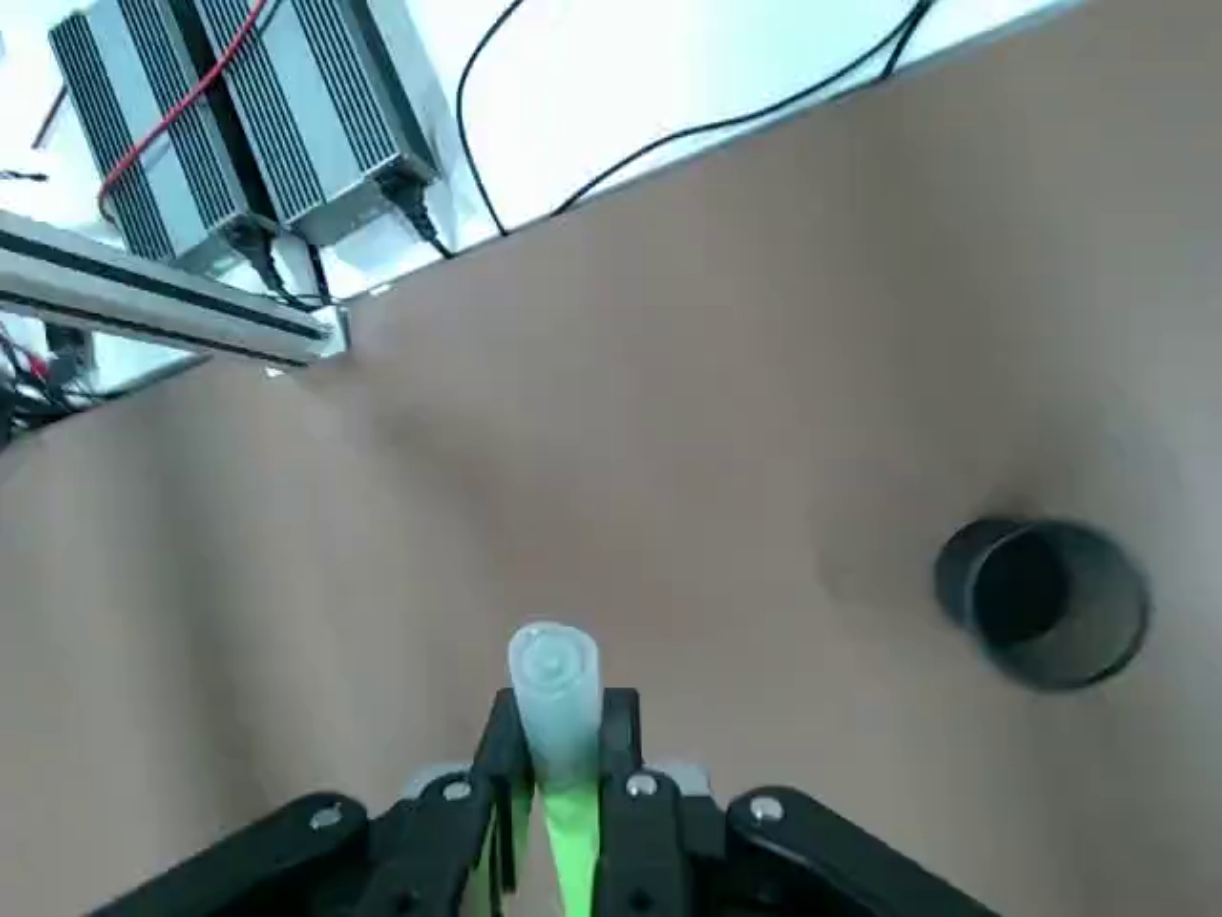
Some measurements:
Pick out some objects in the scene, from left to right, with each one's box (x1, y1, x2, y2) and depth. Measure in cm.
metal power supply: [50, 0, 275, 273], 61.1 cm
metal power supply: [189, 0, 435, 245], 55.6 cm
black cup: [936, 518, 1149, 690], 46.6 cm

